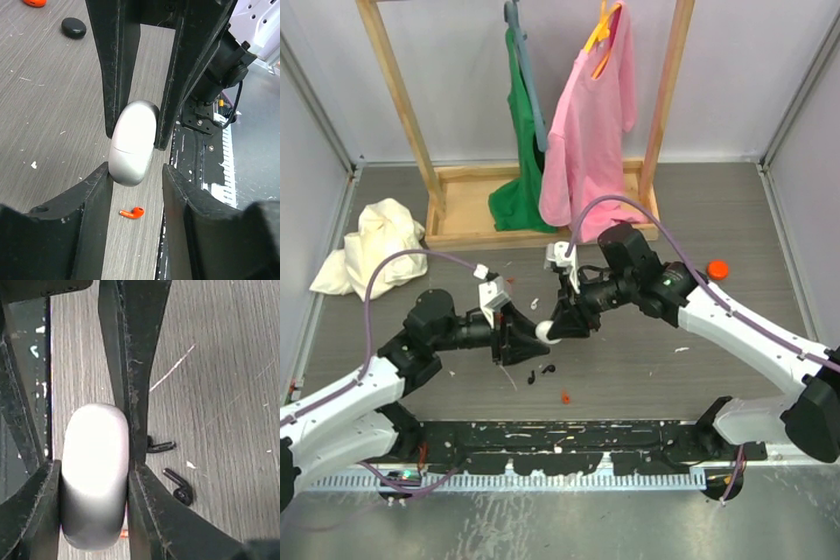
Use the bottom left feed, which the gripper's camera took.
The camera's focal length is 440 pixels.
What would a ruler say the case at column 93, row 469 is, lengthwise (cm)? Tell me briefly.
Answer: In real life, the case at column 93, row 469 is about 5 cm long.
How wide is the case at column 93, row 469 where the fingers would close on it (cm)? Tell me briefly.
Answer: For the case at column 93, row 469, the width is 2 cm.
distance camera the case at column 93, row 469
[cm] Tell me briefly.
Answer: The case at column 93, row 469 lies at roughly 13 cm from the camera.
